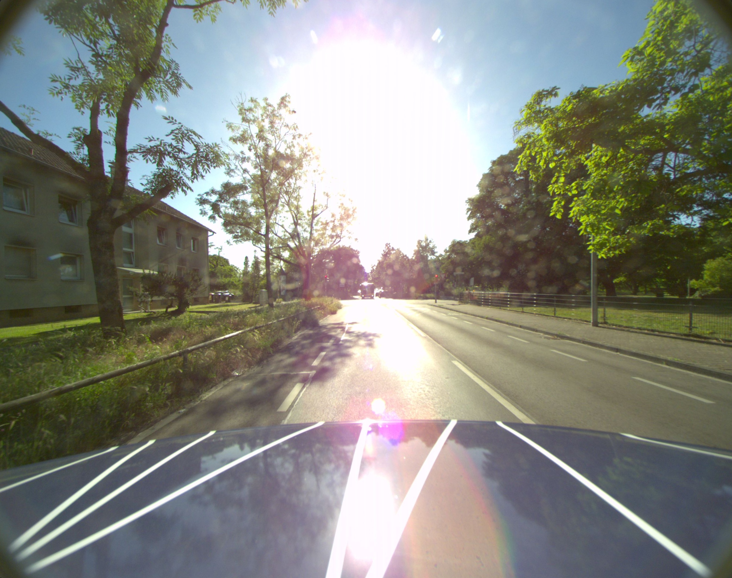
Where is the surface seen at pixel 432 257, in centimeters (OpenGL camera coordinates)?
(1553, 811, -6138)

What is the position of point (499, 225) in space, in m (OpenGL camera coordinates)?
(13.38, 6.76, -26.08)

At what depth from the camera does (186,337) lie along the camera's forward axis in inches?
271

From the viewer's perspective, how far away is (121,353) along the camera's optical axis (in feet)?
17.0

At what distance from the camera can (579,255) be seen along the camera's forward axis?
17.4 meters

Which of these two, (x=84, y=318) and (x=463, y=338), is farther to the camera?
(x=84, y=318)

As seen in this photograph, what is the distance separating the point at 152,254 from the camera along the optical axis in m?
17.9

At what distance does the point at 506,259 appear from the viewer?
74.9ft

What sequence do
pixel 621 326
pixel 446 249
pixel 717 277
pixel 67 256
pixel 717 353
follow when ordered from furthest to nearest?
pixel 446 249 → pixel 717 277 → pixel 67 256 → pixel 621 326 → pixel 717 353

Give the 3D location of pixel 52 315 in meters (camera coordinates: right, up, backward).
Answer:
(-14.64, -1.12, -11.96)

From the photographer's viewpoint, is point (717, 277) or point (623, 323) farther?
point (717, 277)

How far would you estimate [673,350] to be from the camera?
256 inches

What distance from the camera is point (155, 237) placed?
18.1 meters

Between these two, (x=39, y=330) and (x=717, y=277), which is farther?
(x=717, y=277)

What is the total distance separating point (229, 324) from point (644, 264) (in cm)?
2396

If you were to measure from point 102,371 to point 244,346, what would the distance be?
92.9 inches

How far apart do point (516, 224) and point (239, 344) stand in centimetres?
2634

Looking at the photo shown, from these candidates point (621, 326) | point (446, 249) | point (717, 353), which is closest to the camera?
point (717, 353)

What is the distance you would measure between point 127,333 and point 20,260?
10.7 meters

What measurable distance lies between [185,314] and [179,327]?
7958mm

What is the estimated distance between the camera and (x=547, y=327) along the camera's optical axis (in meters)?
10.5

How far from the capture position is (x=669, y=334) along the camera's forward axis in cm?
789

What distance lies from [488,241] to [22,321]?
2919cm
